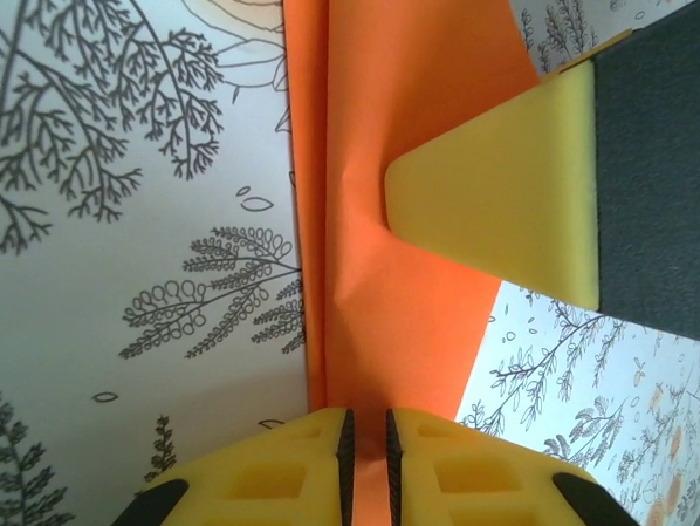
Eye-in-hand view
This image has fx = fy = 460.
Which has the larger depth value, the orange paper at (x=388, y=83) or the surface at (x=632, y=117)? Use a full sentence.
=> Depth comparison of the orange paper at (x=388, y=83) and the surface at (x=632, y=117): the farther is the orange paper at (x=388, y=83).
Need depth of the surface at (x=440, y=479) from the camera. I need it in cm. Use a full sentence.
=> Measured from the camera, the surface at (x=440, y=479) is 6.8 cm away.
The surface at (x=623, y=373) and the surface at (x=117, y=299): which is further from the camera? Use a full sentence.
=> Ranking the surface at (x=623, y=373) and the surface at (x=117, y=299) by depth, the farther comes out as the surface at (x=623, y=373).
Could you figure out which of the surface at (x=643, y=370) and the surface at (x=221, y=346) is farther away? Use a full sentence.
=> As for the surface at (x=643, y=370) and the surface at (x=221, y=346), the farther away is the surface at (x=643, y=370).
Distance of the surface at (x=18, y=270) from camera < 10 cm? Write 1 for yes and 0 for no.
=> 1
